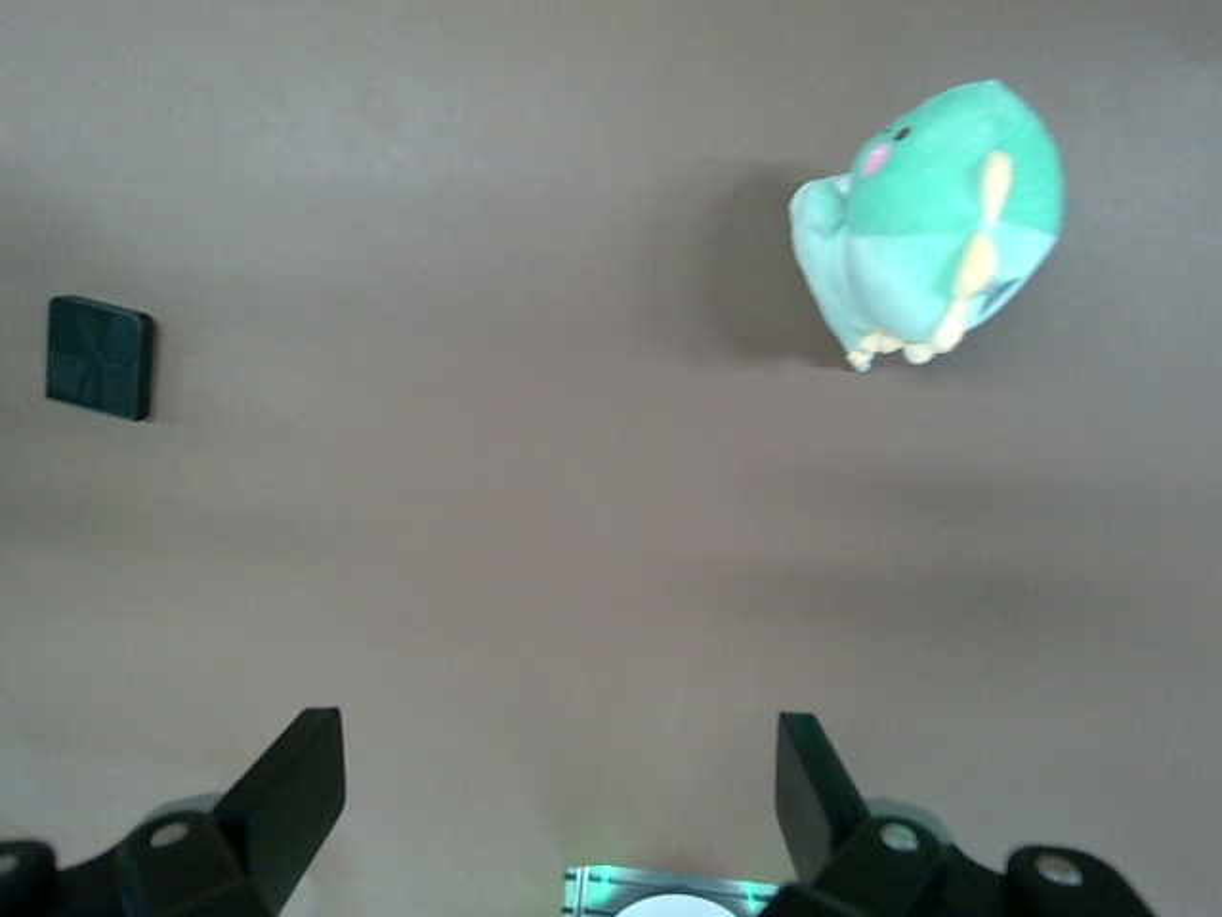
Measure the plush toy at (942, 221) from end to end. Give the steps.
True size ≈ 16.7 cm
Edges: (820, 307), (1052, 145)
Size in pixels = √((1052 - 820)² + (307 - 145)²) = 283 px
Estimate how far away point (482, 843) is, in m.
0.663
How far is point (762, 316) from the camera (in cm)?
54.1
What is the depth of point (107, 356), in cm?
56.4
